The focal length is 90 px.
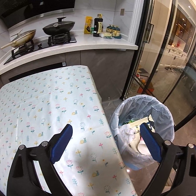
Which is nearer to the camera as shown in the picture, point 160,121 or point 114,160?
point 114,160

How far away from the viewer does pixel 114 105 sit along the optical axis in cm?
125.6

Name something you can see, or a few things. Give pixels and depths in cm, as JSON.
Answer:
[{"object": "trash bin", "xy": [162, 108], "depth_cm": 31.8}, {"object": "bench", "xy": [34, 105], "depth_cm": 30.6}]

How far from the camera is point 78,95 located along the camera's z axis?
0.348 meters

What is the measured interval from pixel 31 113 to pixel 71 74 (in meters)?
0.262

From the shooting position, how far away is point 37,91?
356mm

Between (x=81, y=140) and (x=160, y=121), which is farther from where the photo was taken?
(x=160, y=121)

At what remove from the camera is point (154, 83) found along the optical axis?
2.333 feet

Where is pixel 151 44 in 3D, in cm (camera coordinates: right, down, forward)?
(47.5, -49.0, 63.1)

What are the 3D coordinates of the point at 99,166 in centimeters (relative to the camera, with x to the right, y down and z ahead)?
(0.0, 17.5, 18.8)

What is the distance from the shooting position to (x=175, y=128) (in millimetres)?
529

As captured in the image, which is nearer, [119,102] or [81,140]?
[81,140]

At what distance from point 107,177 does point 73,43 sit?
0.820 m

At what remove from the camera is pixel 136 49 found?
0.737 metres

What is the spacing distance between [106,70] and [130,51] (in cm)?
30.8

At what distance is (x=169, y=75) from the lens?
1.755ft

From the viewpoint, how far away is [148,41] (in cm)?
66.6

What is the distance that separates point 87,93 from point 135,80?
30.85 inches
